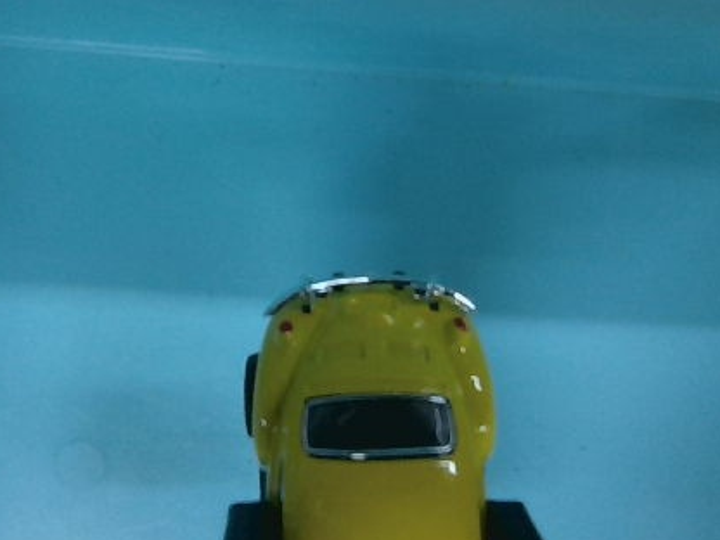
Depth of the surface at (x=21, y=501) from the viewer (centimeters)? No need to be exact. roughly 22 centimeters
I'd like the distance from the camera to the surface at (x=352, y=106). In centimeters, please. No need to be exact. roughly 21 centimeters
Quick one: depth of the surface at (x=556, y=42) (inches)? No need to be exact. roughly 6 inches
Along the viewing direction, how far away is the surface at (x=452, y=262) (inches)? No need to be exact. roughly 9 inches
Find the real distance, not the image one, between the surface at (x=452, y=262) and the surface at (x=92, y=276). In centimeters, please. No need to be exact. roughly 10 centimeters
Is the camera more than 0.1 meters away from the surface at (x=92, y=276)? yes
